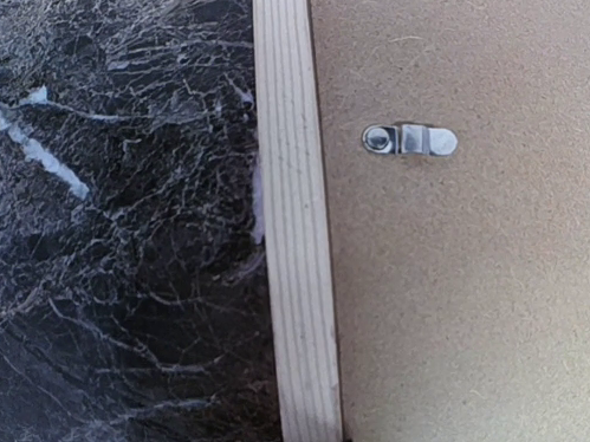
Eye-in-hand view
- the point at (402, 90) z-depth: 10.7 centimetres
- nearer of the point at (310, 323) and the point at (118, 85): The point at (310, 323)
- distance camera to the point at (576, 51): 10.7 centimetres
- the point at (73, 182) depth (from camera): 11.0 centimetres
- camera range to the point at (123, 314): 10.7 centimetres
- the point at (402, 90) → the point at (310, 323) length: 6.7 centimetres
